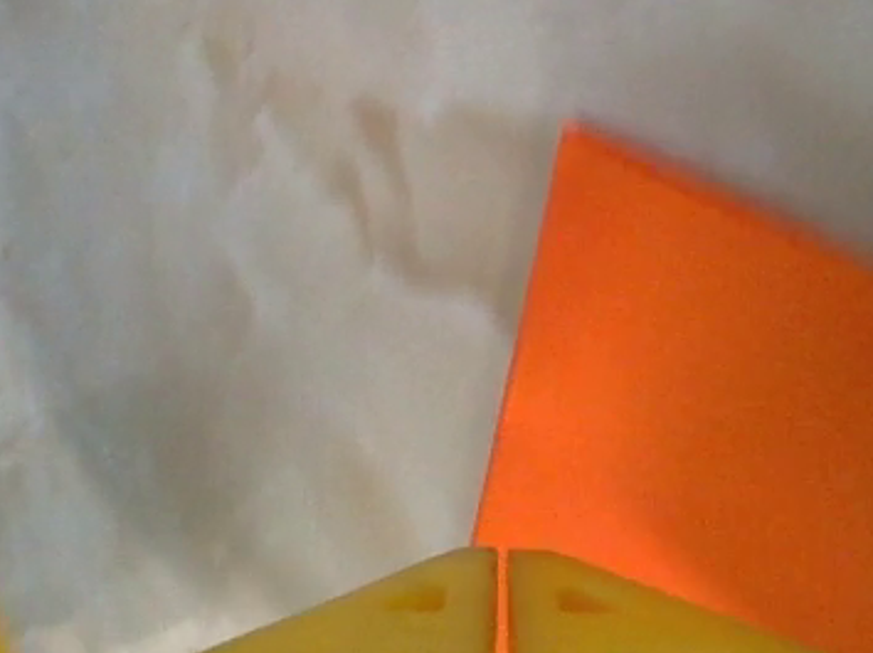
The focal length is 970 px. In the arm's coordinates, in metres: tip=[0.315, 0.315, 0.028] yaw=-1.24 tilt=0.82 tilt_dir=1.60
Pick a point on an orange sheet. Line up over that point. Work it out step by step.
Orange sheet: at (753, 425)
Where the gripper would land: (616, 532)
Error right in the image ≈ 0.015 m
Error up in the image ≈ 0.017 m
Image right, in the arm's axes = (cos(yaw), sin(yaw)) = (cos(-1.24), sin(-1.24)) = (0.325, -0.946)
Image up, in the arm's axes = (-sin(yaw), cos(yaw)) = (0.946, 0.325)
Move = error right × image right + error up × image up = 0.015 × (0.325, -0.946) + 0.017 × (0.946, 0.325) = (0.021, -0.009) m
Goal = tip + move = (0.315, 0.315) + (0.021, -0.009) = (0.336, 0.306) m
Length of the move = √(0.021² + (-0.009)²) = 0.023 m
Lined up already (within 0.02 m)? 0.023 ≥ 0.02, so no
